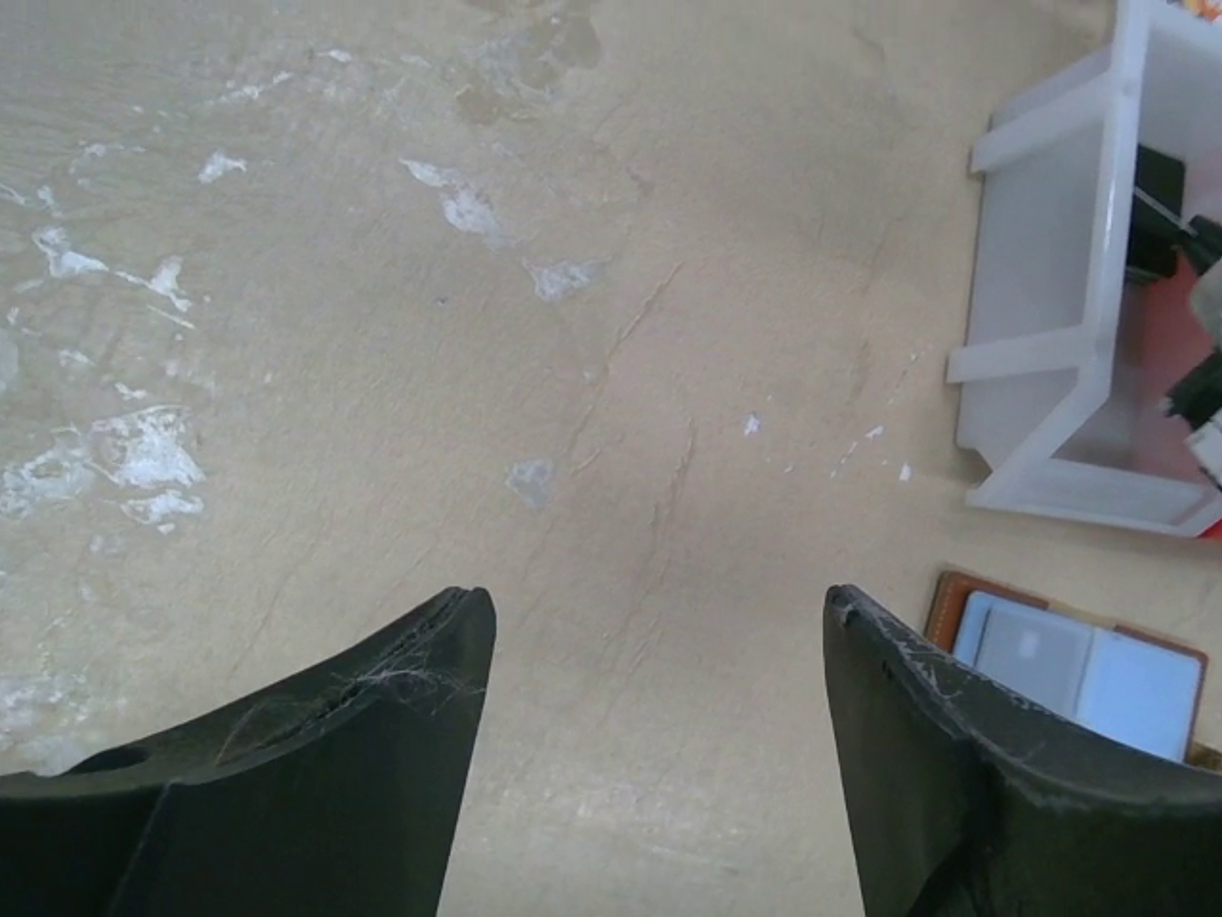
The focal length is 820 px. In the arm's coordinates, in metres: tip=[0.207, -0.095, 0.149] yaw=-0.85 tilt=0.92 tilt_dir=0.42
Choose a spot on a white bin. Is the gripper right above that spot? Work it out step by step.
White bin: pixel (1182, 90)
Going straight down, the gripper lands at: (521, 552)
Gap right in the picture ~ 0.237 m
Gap up in the picture ~ 0.175 m
Picture right, in the arm's axes = (cos(yaw), sin(yaw)) = (cos(-0.85), sin(-0.85)) = (0.660, -0.751)
Picture up, in the arm's axes = (-sin(yaw), cos(yaw)) = (0.751, 0.660)
Move = gap right * picture right + gap up * picture up = 0.237 * (0.660, -0.751) + 0.175 * (0.751, 0.660) = (0.288, -0.062) m
New position = tip + move = (0.207, -0.095) + (0.288, -0.062) = (0.495, -0.157) m
Distance to move = sqrt(0.288**2 + (-0.062)**2) = 0.295 m
Lined up (within 0.02 m)? 0.295 >= 0.02, so no
